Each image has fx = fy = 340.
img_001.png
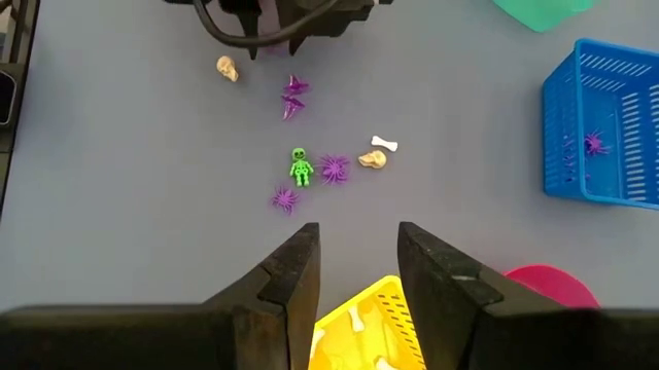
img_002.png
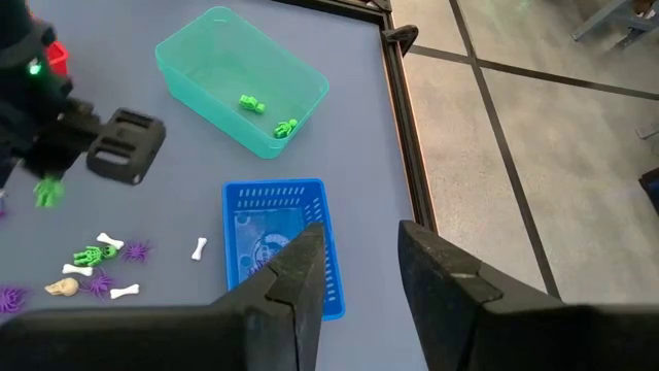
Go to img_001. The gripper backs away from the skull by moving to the right.
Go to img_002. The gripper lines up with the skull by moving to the left.
